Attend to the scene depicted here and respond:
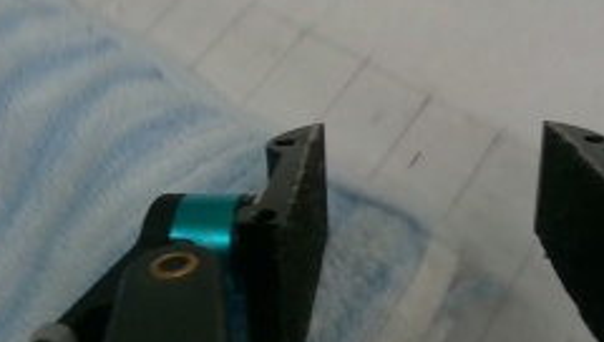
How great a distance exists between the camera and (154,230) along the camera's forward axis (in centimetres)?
7.9

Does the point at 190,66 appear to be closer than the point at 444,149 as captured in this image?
No

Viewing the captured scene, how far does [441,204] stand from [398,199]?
10mm

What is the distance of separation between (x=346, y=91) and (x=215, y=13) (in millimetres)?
46

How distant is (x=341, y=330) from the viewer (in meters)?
0.090

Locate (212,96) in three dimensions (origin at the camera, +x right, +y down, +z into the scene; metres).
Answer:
(-0.022, -0.019, 0.141)

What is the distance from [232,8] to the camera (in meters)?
0.155

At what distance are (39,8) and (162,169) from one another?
0.263ft

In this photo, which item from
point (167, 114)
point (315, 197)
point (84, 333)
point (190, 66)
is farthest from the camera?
point (190, 66)

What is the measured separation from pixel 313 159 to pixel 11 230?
0.068 meters

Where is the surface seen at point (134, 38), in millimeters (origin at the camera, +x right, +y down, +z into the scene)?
(-45, -37, 157)

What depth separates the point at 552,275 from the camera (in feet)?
0.363

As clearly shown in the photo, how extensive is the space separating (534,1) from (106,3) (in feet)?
0.396

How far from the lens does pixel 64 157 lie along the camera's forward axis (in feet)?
0.406

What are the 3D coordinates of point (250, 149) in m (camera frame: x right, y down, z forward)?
(-0.010, -0.004, 0.114)

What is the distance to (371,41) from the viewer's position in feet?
0.467

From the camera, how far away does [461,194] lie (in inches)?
4.78

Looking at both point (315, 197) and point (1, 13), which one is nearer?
point (315, 197)

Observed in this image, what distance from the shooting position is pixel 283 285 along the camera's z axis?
0.073m

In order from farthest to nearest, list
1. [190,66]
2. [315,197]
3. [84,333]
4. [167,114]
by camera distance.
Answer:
[190,66]
[167,114]
[315,197]
[84,333]

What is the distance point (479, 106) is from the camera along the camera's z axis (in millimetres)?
129

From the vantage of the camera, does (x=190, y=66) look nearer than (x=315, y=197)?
No
